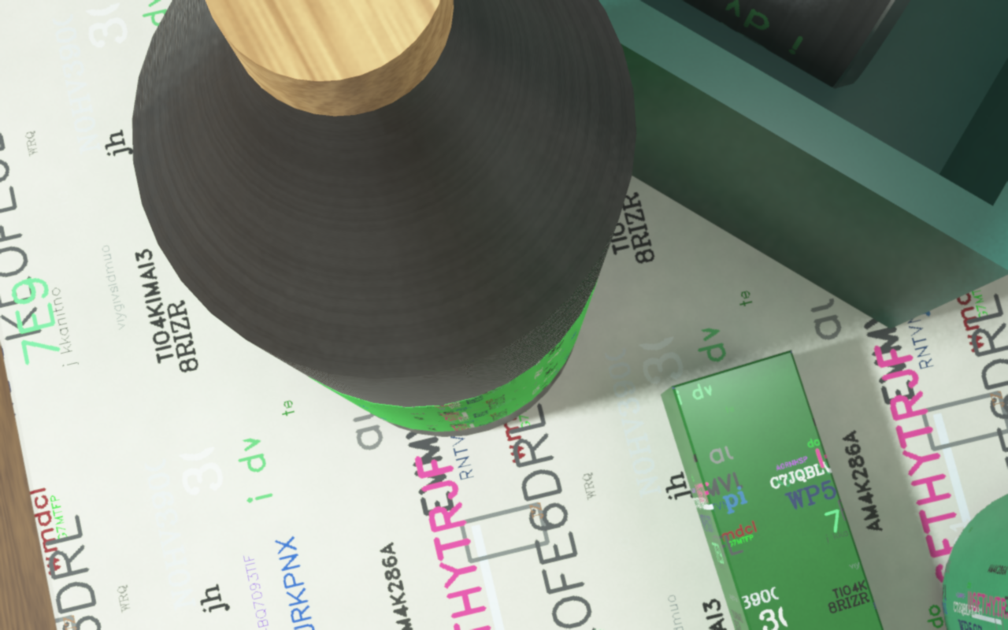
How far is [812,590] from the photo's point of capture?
435mm

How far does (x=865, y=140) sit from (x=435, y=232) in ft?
0.599

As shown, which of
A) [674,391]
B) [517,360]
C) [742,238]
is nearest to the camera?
[517,360]

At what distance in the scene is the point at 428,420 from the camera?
377 mm

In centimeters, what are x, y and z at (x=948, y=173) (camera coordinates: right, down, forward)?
(14.2, -4.5, 46.6)

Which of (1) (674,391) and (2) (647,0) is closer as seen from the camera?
(1) (674,391)

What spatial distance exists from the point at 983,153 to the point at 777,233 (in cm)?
6.5

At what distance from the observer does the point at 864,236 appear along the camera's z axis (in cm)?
40.5

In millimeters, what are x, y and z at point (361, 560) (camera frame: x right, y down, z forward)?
(-47, 80, 474)

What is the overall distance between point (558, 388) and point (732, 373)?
64 millimetres

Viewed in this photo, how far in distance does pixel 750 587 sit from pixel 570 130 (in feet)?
0.790

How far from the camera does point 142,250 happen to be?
1.600 feet

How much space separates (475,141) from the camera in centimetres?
21.0

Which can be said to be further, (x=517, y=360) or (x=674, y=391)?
(x=674, y=391)

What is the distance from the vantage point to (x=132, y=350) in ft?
1.586

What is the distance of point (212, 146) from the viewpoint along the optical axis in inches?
8.57

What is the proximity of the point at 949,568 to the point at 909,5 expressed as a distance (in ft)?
0.616

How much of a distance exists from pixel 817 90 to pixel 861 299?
0.074 m

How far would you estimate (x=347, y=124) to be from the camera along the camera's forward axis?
0.193 metres

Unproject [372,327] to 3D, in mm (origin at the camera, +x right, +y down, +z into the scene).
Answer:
(-21, 2, 236)

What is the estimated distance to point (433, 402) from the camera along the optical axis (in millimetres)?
313

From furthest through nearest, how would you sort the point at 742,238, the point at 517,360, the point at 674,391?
the point at 742,238 > the point at 674,391 > the point at 517,360
